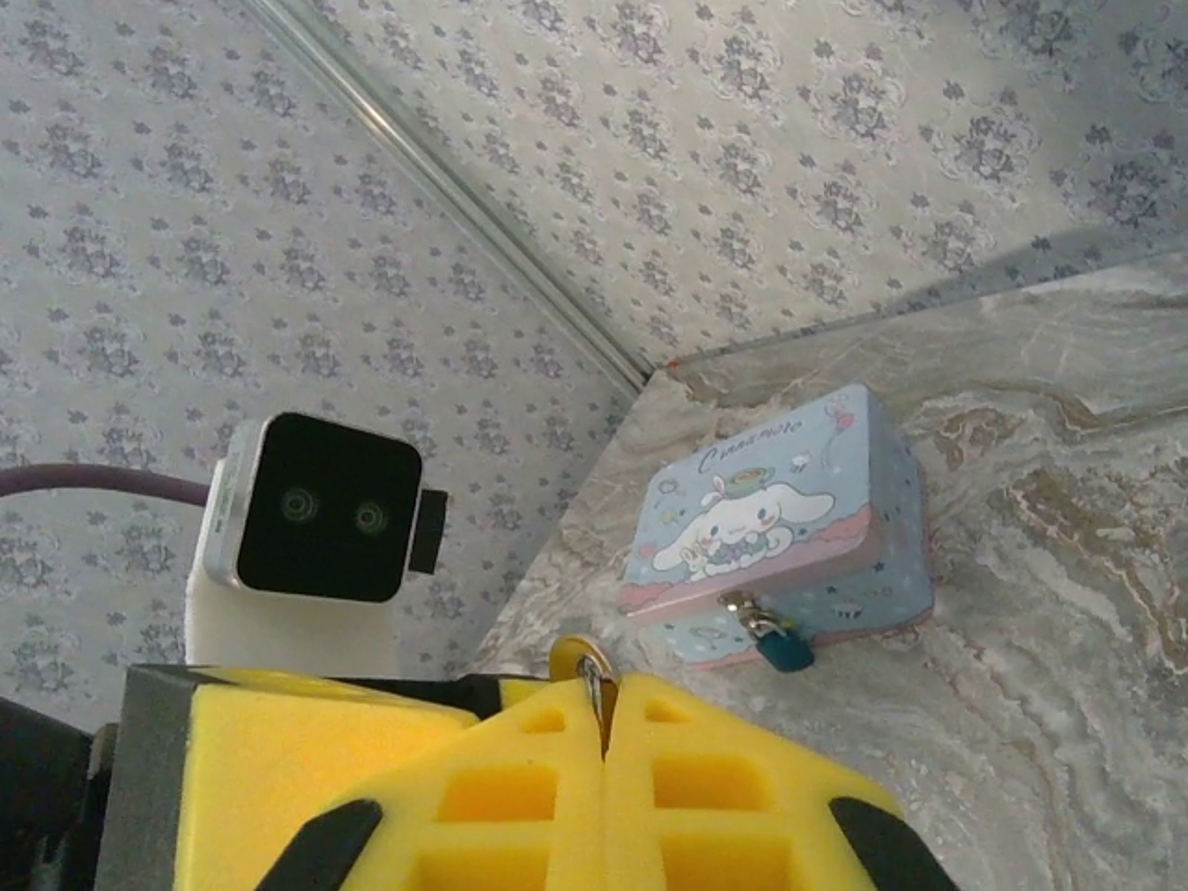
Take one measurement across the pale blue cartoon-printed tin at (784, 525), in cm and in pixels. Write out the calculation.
Actual span ≈ 18.7 cm
Opposite edges: (629, 560), (923, 495)
Span in pixels = √((923 − 629)² + (560 − 495)²) = 301 px
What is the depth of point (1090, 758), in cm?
29.4
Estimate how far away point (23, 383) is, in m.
0.58
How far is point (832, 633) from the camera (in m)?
0.42
